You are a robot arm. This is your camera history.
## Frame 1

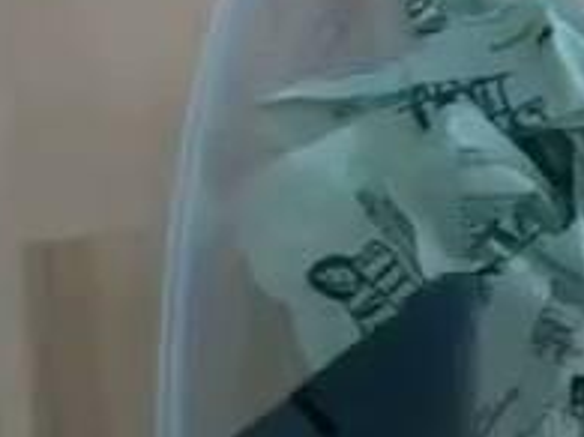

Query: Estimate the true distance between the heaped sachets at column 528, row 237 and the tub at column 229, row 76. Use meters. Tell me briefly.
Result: They're about 0.075 m apart.
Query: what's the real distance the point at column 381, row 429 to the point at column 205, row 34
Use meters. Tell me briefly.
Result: About 0.135 m apart.
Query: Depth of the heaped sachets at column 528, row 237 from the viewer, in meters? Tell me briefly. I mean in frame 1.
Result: The heaped sachets at column 528, row 237 sits about 0.139 m away.
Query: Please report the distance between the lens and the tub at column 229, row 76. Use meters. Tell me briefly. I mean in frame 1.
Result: Close to 0.191 m.
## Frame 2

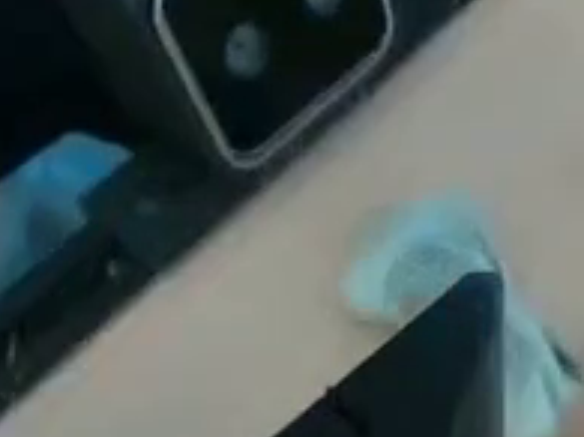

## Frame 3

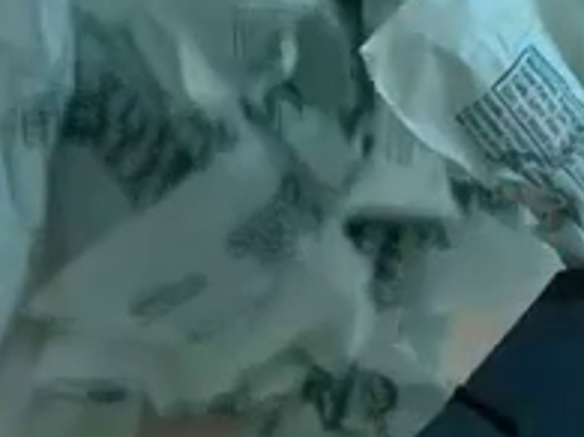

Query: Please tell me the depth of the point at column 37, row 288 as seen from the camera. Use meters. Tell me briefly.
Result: Looks like 0.126 m.
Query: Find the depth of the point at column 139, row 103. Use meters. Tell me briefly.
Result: Looks like 0.126 m.
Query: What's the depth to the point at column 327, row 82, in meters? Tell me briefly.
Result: Depth: 0.127 m.
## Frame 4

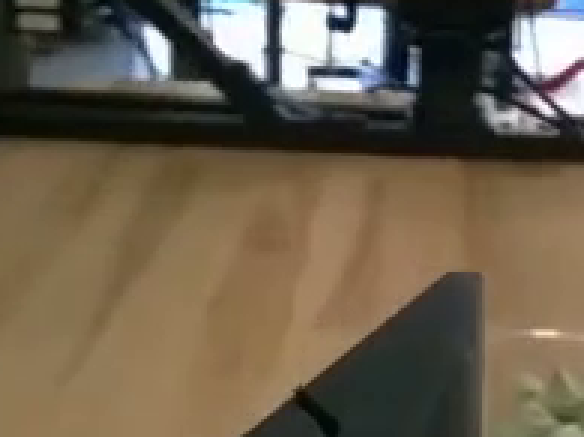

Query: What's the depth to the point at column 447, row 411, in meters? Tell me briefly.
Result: 0.082 m from the camera.
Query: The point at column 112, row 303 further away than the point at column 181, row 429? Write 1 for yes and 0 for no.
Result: 1
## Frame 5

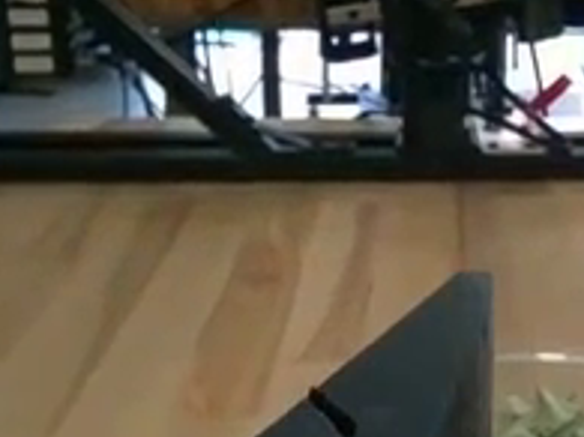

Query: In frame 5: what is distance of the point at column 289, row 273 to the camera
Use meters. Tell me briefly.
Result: It's 0.617 m away.
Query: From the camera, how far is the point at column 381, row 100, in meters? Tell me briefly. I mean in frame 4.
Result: It's about 0.812 m away.
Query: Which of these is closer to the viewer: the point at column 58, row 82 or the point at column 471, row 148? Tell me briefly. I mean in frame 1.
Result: Pretty sure it's the point at column 471, row 148.
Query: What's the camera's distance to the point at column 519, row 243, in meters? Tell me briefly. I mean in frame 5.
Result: Close to 0.634 m.
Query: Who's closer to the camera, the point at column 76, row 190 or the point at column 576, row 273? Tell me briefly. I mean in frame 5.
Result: The point at column 576, row 273, by the look of it.
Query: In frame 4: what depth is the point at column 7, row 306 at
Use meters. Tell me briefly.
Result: Maybe 0.541 m.
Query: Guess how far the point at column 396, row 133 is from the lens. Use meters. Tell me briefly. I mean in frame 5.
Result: Roughly 0.817 m from the viewpoint.
